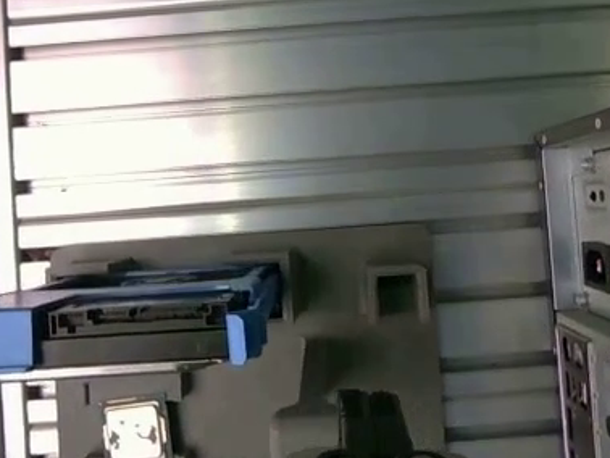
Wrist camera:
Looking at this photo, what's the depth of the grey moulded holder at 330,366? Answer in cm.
36.9cm.

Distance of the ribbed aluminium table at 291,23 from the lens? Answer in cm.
36.6cm.

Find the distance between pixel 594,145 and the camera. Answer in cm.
31.4cm.

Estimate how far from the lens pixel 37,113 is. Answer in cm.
37.6cm.

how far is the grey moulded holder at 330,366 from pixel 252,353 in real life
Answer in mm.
164mm.

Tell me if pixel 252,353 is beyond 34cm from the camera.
No.

